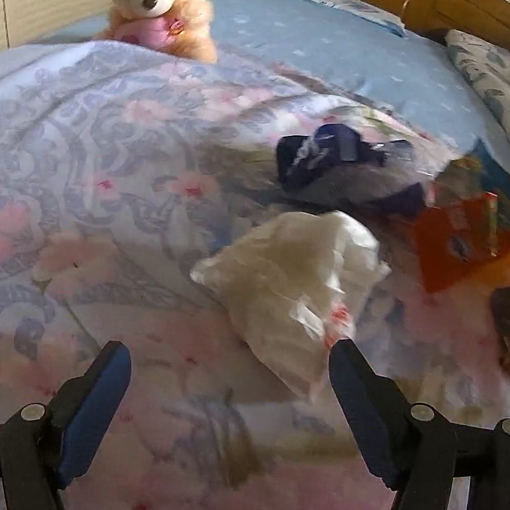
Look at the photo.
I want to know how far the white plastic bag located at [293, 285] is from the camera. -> About 121 millimeters.
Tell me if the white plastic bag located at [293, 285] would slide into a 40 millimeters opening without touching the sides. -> No.
